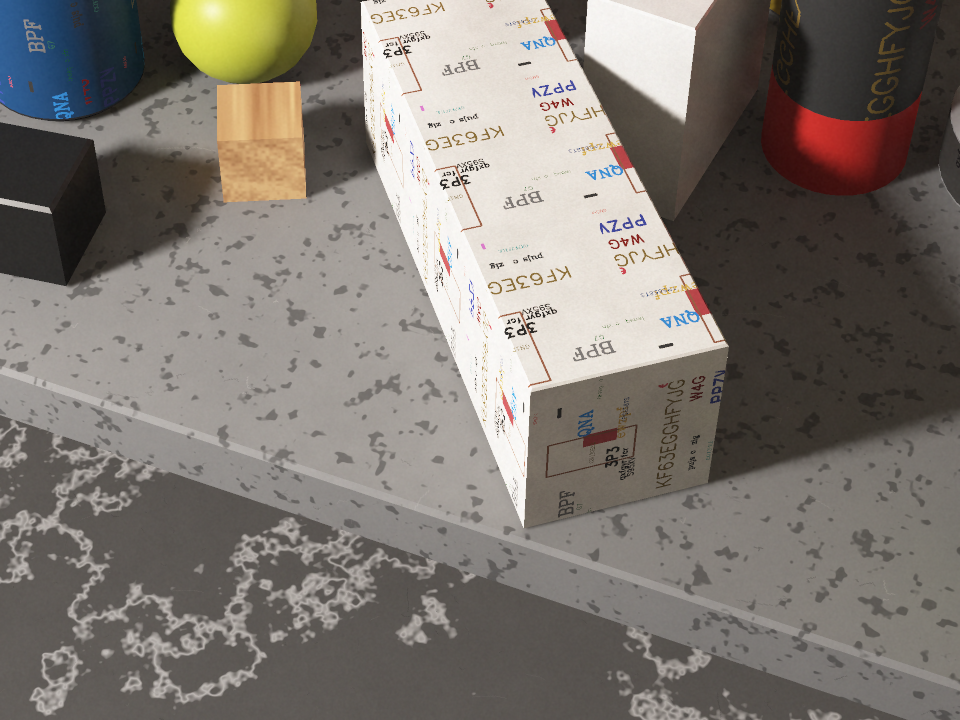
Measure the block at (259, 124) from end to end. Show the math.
True size ≈ 4.6 cm
Opposite edges: (257, 83), (263, 200)
Size in the image = √((263 − 257)² + (200 − 83)²) = 117 px
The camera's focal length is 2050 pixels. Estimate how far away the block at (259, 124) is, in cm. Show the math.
Depth = focal length × true size ÷ size in the image = 2050 × 4.6 ÷ 117 = 80.6 cm
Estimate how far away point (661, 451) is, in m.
0.703
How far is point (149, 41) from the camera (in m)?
0.882
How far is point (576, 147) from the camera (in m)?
0.732
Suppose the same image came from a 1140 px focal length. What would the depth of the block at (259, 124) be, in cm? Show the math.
Depth = focal length × true size ÷ size in the image = 1140 × 4.6 ÷ 117 = 44.8 cm
